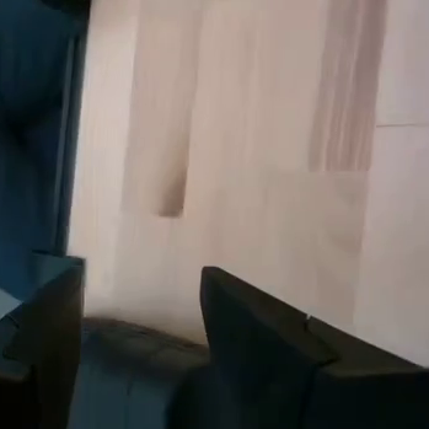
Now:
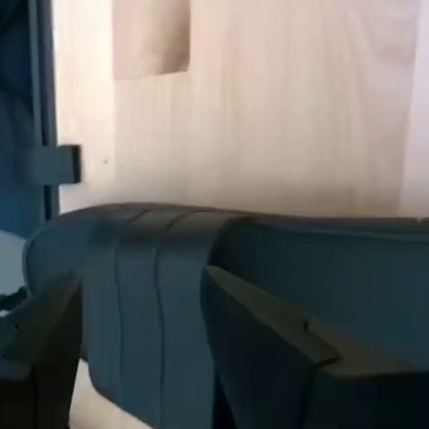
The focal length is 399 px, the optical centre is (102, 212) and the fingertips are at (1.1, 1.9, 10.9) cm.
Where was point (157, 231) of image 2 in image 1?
[138, 357]
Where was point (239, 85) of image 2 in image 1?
[222, 238]
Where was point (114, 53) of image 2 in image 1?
[124, 189]
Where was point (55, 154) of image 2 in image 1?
[63, 260]
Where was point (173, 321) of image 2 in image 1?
out of view
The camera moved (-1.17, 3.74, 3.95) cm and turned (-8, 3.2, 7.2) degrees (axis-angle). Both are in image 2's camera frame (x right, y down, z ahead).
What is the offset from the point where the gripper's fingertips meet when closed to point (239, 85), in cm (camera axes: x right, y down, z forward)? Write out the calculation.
In image 1: (222, 238)
Lens distortion: small
With the camera's turn undone = (222, 238) rotated by (8, -3.2, -7.2) degrees = (197, 169)
Parallax in y = 169 - 85 = 84 px
Pixels from centre = 169 - 212 = -43 px
Depth = (focal length × move down - pixels from centre × move ahead) / parallax = (399 × 3.74 - (-43) × 3.95) / 84 = (1492.26 - (-169.85)) / 84 = 1662.11 / 84 = 19.8 cm
Right of the camera = (x - centre x) × depth / focal length = (239 - 102) × 19.8 / 399 = 6.8 cm
Down from the camera = (y - centre y) × depth / focal length = (85 - 212) × 19.8 / 399 = -6.3 cm
Offset = (right, down, depth) - fingertips = (6.8, -6.3, 19.8) - (1.1, 1.9, 10.9) = (5.7, -8.2, 8.9) cm
Between the fingers? no
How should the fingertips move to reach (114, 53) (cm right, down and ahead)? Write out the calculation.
In image 1: (124, 189)
Lens distortion: small
With the camera's turn undone = (124, 189) rotated by (8, -3.2, -7.2) degrees = (95, 131)
Parallax in y = 131 - 53 = 78 px
Pixels from centre = 131 - 212 = -81 px
Depth = (focal length × move down - pixels from centre × move ahead) / parallax = (399 × 3.74 - (-81) × 3.95) / 78 = (1492.26 - (-319.95)) / 78 = 1812.21 / 78 = 23.2 cm
Right of the camera = (x - centre x) × depth / focal length = (114 - 102) × 23.2 / 399 = 0.7 cm
Down from the camera = (y - centre y) × depth / focal length = (53 - 212) × 23.2 / 399 = -9.2 cm
Offset = (right, down, depth) - fingertips = (0.7, -9.2, 23.2) - (1.1, 1.9, 10.9) = (-0.4, -11.1, 12.3) cm
Between the fingers? no
